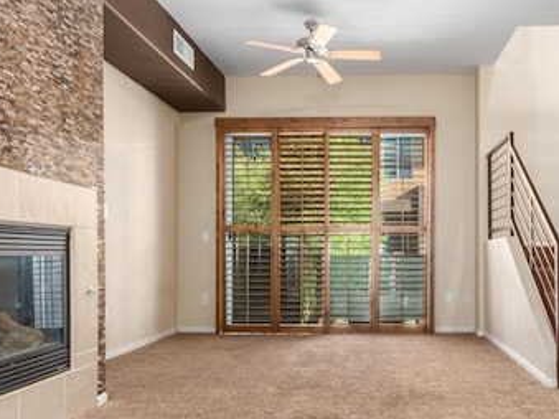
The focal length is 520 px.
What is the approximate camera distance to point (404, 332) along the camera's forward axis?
5895mm

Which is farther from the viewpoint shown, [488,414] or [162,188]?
[162,188]

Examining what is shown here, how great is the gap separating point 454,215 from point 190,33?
11.2 ft

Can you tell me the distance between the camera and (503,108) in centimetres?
581

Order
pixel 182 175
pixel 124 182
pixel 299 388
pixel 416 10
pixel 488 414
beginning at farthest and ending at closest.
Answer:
pixel 182 175, pixel 124 182, pixel 416 10, pixel 299 388, pixel 488 414

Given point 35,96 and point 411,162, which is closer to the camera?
point 35,96

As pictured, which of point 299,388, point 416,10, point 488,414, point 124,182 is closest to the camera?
point 488,414

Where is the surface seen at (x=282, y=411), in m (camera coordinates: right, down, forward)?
(0.03, 1.20, 3.07)

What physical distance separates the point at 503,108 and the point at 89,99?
4426 mm

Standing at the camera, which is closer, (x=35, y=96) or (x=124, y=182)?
(x=35, y=96)

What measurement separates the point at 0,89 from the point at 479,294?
4.92 m

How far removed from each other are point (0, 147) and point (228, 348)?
3.18 meters

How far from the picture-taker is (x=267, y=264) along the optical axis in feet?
20.8

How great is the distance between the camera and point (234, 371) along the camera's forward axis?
4216 millimetres

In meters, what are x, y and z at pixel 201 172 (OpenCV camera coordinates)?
(-0.90, -0.44, 6.65)

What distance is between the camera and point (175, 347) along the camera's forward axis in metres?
5.51

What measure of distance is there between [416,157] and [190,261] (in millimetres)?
3003

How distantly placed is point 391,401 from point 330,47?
3740 millimetres

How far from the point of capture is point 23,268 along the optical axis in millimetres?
2872

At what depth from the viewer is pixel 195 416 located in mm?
3070

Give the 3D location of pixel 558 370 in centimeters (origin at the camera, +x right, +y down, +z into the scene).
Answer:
(192, 111, 329)

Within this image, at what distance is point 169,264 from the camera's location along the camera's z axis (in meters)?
6.42

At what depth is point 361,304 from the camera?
6.05 metres
